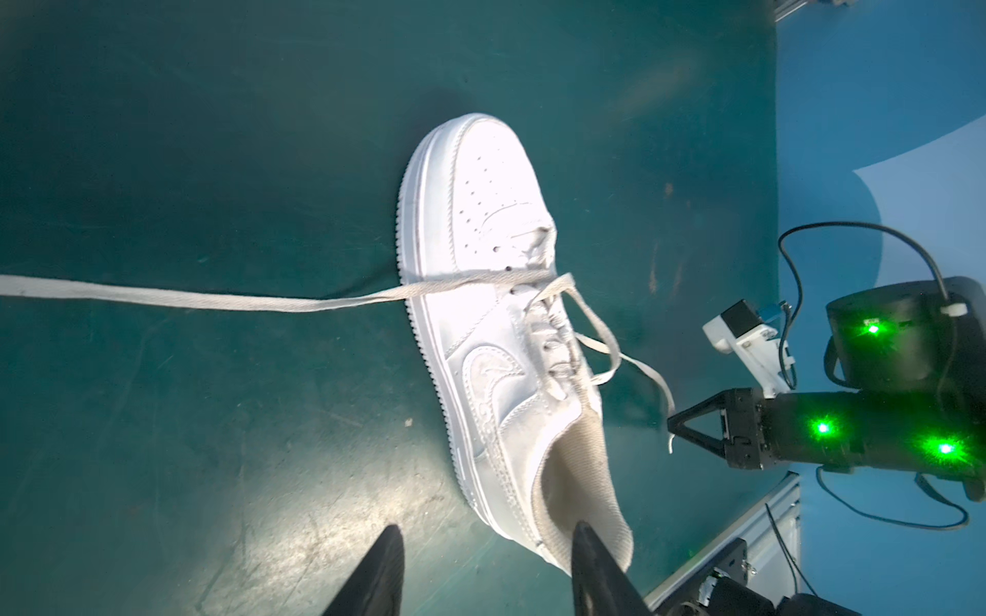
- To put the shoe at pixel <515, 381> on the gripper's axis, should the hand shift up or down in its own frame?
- down
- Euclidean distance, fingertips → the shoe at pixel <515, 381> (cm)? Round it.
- around 11 centimetres
